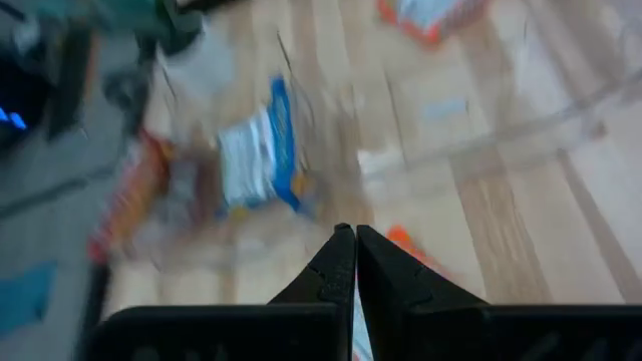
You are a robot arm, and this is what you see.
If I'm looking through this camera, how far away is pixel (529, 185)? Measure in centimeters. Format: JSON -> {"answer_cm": 30.8}
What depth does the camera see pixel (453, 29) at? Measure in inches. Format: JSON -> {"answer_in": 16.0}
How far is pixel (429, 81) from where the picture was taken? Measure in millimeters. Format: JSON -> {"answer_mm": 393}
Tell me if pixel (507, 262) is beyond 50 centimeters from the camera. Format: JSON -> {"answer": false}
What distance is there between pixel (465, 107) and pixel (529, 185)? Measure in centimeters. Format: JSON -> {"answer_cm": 10.8}
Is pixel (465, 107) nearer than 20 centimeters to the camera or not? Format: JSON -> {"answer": false}
